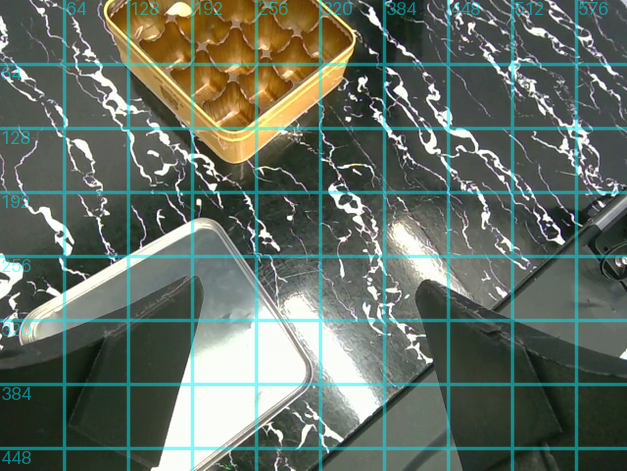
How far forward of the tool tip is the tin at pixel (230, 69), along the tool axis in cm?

Roughly 30.6 centimeters ahead of the tips.

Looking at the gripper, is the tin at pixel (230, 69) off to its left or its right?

It's left for the tin at pixel (230, 69).

